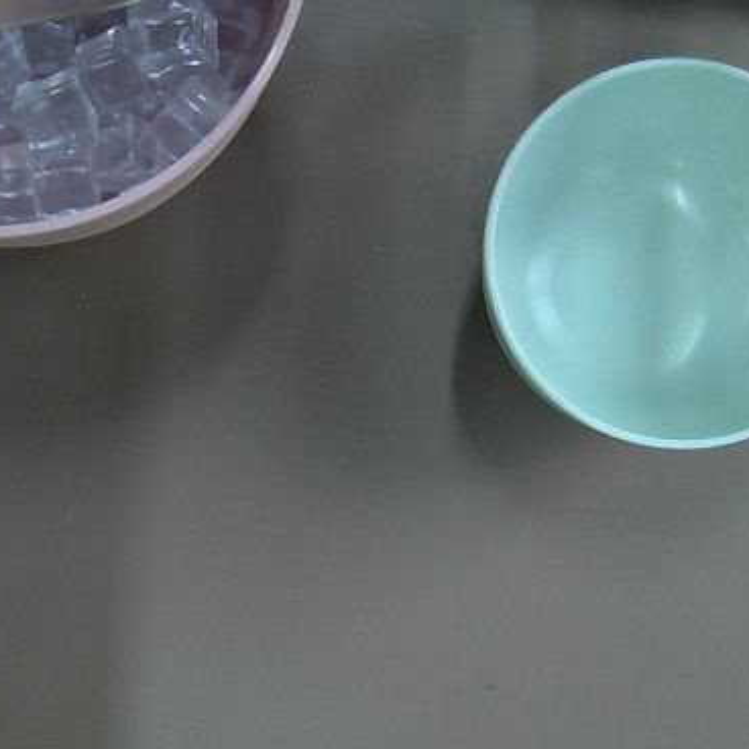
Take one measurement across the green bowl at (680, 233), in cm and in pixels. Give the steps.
True span ≈ 13.3 cm
Opposite edges: (678, 60), (678, 446)
Apparent span = 446 − 60 = 386 px
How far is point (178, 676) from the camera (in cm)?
37.0
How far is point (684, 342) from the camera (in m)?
0.370
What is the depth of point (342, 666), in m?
0.372
